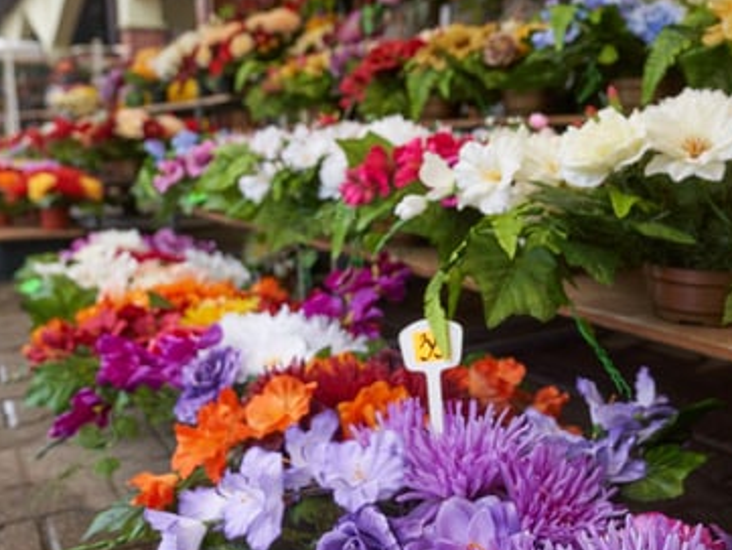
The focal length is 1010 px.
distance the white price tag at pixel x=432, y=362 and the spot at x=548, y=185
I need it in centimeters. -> The real-world distance between the white price tag at pixel x=432, y=362 and the spot at x=548, y=185 is approximately 19.5 cm.
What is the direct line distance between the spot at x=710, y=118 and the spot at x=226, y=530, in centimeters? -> In the real scene, the spot at x=710, y=118 and the spot at x=226, y=530 are separated by 48.1 cm, point to point.
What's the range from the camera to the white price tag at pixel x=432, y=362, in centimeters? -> The distance from the camera to the white price tag at pixel x=432, y=362 is 75.9 cm.
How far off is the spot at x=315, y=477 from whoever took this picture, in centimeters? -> By my estimate, the spot at x=315, y=477 is 78.2 cm from the camera.
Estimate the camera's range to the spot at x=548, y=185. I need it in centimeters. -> The distance from the camera to the spot at x=548, y=185 is 86.0 cm.
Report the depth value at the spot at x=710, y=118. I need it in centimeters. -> The spot at x=710, y=118 has a depth from the camera of 78.3 cm.
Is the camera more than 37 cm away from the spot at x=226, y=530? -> Yes.
